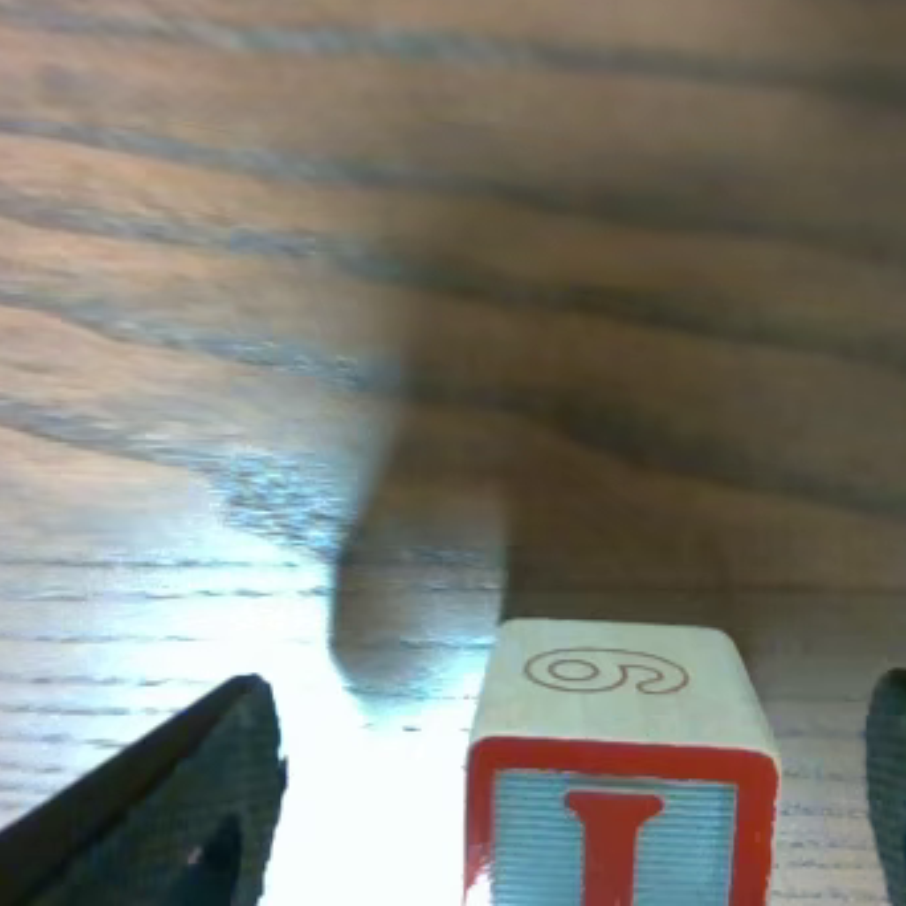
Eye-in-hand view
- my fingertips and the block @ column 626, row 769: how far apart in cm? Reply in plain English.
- Straight-line range from the fingertips to the block @ column 626, row 769: 1.7 cm.
